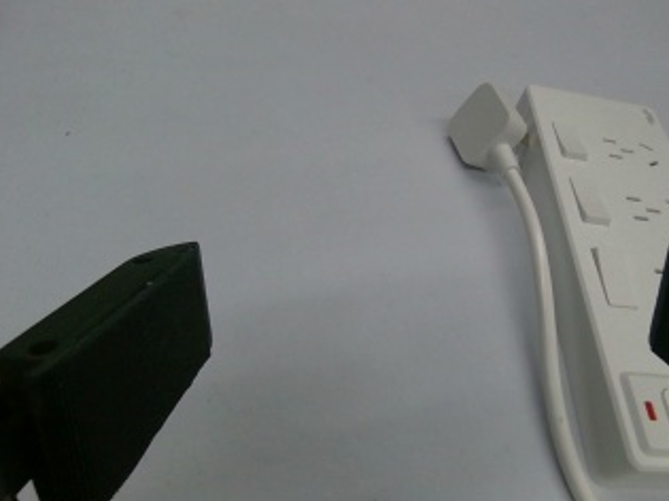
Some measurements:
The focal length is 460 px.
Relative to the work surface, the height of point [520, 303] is zero centimetres.
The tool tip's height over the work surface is eight centimetres.
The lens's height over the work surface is seventeen centimetres.
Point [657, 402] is three centimetres above the work surface.
